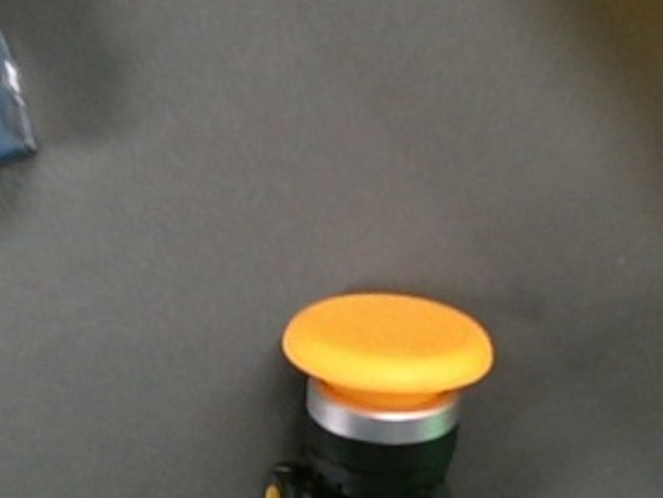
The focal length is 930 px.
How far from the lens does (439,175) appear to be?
187 mm

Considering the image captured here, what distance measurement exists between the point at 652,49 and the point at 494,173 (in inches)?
1.53

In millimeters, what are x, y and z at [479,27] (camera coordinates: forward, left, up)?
(181, -29, 43)

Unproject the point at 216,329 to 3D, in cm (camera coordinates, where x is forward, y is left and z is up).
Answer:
(19.3, 2.4, -1.7)

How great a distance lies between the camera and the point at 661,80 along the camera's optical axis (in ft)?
0.599

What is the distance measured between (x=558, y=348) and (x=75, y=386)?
102mm

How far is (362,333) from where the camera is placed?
0.173m

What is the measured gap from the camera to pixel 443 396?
17.0 centimetres

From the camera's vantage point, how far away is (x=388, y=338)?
0.562 feet

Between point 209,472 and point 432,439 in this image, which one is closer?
point 432,439

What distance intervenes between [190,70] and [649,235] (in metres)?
0.099

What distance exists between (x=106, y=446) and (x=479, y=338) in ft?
0.275

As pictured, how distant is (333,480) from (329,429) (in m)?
0.011

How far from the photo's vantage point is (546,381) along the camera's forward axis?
0.644 feet

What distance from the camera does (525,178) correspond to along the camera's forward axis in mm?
187

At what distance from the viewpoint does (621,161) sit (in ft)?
0.610

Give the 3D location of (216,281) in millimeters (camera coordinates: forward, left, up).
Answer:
(191, 24, -7)

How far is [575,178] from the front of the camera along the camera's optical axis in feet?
0.613

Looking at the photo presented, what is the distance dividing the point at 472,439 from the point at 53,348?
91 millimetres

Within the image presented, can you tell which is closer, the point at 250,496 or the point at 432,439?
the point at 432,439
